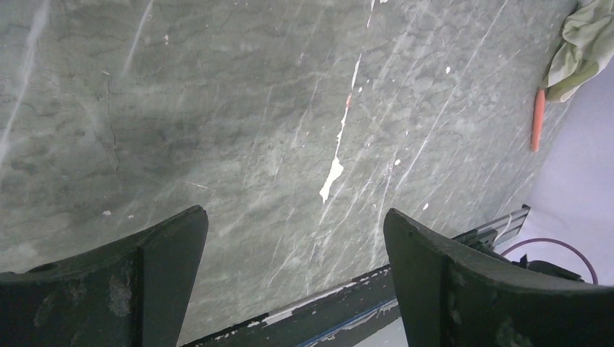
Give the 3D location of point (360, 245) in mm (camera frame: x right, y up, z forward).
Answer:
(55, -71, 316)

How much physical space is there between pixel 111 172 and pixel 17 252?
0.170ft

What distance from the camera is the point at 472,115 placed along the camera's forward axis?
348 mm

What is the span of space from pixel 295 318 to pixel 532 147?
48.5 cm

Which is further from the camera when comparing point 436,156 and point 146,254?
point 436,156

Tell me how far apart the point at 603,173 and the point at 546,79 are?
0.317m

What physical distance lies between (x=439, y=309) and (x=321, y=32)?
0.161 meters

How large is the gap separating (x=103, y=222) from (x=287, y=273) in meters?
0.151

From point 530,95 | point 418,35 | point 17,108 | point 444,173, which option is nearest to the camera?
point 17,108

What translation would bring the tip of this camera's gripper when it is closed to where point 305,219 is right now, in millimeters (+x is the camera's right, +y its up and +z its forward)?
(6, -17, 99)

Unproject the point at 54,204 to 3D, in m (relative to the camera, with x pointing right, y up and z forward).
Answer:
(-0.113, -0.013, 0.139)

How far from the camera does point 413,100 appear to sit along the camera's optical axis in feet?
0.886

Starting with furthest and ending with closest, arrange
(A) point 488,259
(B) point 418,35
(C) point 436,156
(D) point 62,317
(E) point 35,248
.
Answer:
1. (C) point 436,156
2. (B) point 418,35
3. (E) point 35,248
4. (A) point 488,259
5. (D) point 62,317

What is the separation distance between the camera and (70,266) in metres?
0.076

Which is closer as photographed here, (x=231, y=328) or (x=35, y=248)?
(x=35, y=248)

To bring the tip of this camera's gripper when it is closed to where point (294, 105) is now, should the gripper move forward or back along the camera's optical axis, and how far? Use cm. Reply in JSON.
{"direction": "forward", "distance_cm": 4.8}

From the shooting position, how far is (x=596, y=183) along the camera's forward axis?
60.4 cm

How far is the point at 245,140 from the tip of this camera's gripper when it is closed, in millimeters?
61

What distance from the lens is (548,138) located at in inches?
22.44

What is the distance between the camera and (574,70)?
0.407m

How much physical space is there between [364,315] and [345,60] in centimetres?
30.6

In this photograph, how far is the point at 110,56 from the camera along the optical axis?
0.425ft

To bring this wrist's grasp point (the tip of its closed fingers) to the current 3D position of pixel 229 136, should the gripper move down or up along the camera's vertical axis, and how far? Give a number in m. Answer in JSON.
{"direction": "up", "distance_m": 0.040}

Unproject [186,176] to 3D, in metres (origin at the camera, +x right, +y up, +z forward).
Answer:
(-0.066, 0.000, 0.173)

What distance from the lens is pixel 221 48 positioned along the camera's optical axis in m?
0.156

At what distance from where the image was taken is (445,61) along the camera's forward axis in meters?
0.275

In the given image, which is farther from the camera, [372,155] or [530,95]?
[530,95]
